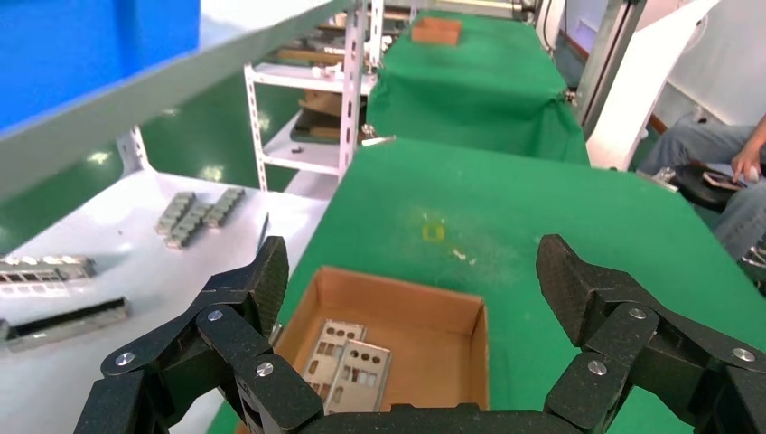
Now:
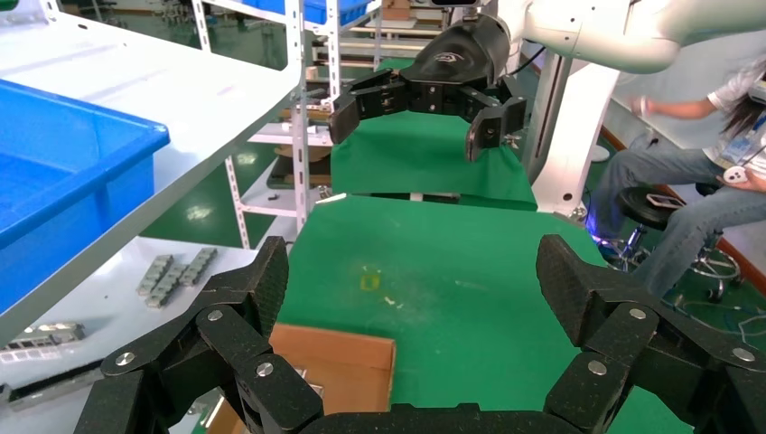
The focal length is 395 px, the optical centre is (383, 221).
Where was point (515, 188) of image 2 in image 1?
[571, 150]
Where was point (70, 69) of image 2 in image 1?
out of view
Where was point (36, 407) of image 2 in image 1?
[38, 349]
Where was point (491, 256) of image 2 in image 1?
[572, 214]
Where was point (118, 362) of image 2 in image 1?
on the gripper
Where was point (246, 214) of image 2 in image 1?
[267, 166]
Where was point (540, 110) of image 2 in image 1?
[593, 77]
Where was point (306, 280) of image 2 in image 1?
[358, 225]
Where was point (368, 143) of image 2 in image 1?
[411, 92]
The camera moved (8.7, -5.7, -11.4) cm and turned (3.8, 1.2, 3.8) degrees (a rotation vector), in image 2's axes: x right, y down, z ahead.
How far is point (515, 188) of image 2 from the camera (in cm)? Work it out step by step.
In image 1: (571, 150)
Lens distortion: small
Without the rotation = (571, 150) rotated by (-3.8, -1.2, -3.8) degrees = (555, 166)
Shift in x = 555 - 515 = 40 px
Pixels from centre = 555 - 383 = 172 px
Depth = (focal length × move right - pixels from centre × move ahead) / shift = (395 × 8.7 - 172 × (-11.4)) / 40 = (3436.5 - (-1960.8)) / 40 = 5397.3 / 40 = 134.9 cm
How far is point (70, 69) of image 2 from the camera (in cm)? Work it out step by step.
In image 1: out of view, so can't triangulate
Depth ≈ 64.2 cm
